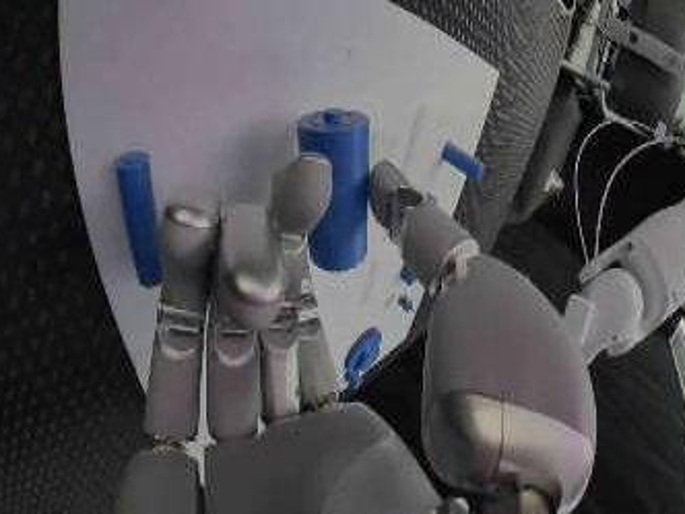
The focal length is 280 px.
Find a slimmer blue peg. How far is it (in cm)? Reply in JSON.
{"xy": [137, 217], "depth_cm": 9.4}
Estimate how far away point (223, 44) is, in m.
0.102
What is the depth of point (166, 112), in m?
0.098
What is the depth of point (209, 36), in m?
0.096
